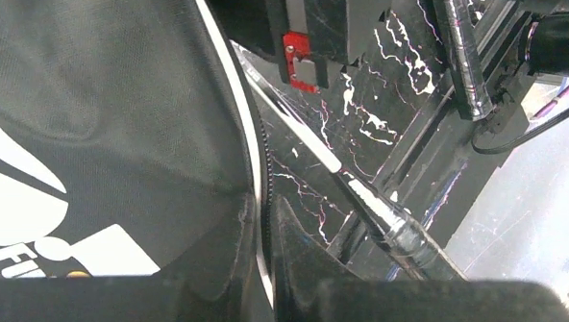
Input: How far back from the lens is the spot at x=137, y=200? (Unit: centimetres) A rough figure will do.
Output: 21
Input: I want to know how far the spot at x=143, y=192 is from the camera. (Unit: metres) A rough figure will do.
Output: 0.21
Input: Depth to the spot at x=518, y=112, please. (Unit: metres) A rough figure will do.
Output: 0.47
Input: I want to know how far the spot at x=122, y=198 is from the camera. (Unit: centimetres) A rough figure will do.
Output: 21
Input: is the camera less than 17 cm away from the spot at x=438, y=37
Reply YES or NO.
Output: NO
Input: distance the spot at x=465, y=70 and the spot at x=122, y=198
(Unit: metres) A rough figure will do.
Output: 0.31
